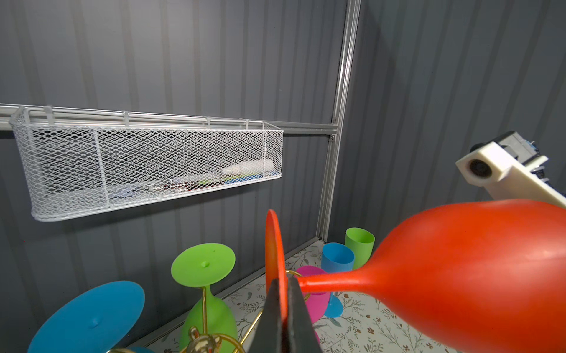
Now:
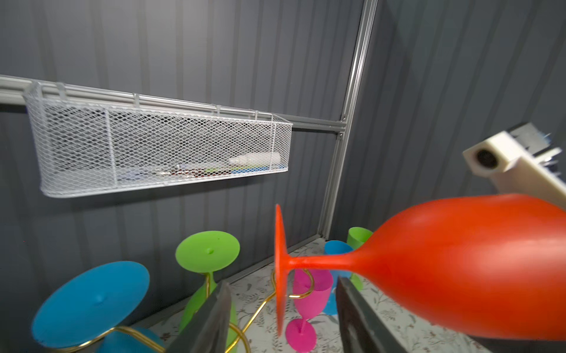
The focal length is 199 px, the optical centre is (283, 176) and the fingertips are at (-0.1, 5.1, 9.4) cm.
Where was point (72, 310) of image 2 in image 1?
[65, 337]
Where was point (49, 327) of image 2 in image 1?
out of view
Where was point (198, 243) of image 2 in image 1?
[193, 256]
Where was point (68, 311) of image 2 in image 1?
[60, 338]
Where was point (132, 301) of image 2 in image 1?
[127, 322]
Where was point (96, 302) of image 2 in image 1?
[91, 325]
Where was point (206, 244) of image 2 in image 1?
[201, 257]
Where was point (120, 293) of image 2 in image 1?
[113, 315]
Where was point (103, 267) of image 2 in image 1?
[97, 289]
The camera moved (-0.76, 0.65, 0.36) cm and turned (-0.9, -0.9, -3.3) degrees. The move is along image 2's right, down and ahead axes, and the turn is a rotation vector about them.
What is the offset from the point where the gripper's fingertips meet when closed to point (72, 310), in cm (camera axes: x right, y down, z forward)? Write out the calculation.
In image 1: (65, 337)
Lens distortion: small
With the camera's turn undone = (65, 337) rotated by (0.9, 0.9, 3.3) degrees = (66, 317)
Disparity in y = 317 - 310 = 7 px, too small to triangulate
Estimated depth ≈ 16.5 cm
Right of the camera ≈ -17.6 cm
Down from the camera ≈ 10.5 cm
Offset = (right, down, depth) - fingertips = (-17.6, 10.5, 16.5) - (-0.1, 5.1, 9.4) = (-17.5, 5.4, 7.1) cm
Is that point where the fingertips would close? no
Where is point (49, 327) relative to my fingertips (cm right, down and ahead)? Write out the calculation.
In image 1: out of view, so can't triangulate
Estimated depth ≈ 15.1 cm
Right of the camera ≈ -17.9 cm
Down from the camera ≈ 10.8 cm
Offset = (right, down, depth) - fingertips = (-17.9, 10.8, 15.1) - (-0.1, 5.1, 9.4) = (-17.8, 5.7, 5.7) cm
Is that point where the fingertips would close? no
